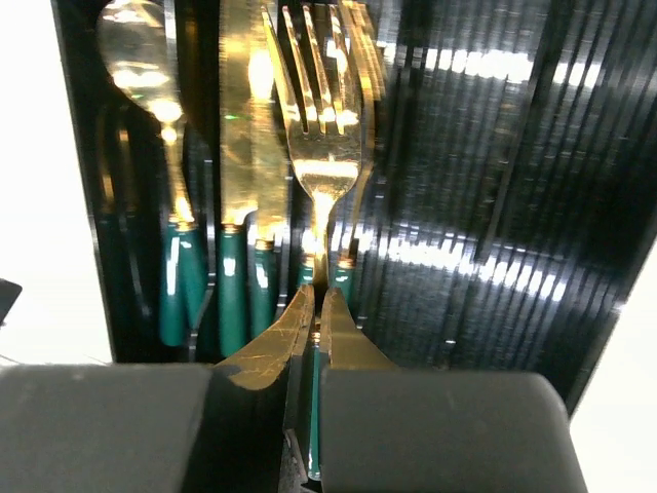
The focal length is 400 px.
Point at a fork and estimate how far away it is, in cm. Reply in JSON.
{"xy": [324, 149], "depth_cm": 15.5}
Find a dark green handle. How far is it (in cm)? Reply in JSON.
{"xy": [233, 338], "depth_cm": 22.5}
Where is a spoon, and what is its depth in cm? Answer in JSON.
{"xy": [136, 28], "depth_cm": 15.6}
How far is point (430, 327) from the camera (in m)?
0.198
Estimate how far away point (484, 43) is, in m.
0.146
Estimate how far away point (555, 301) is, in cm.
17.3
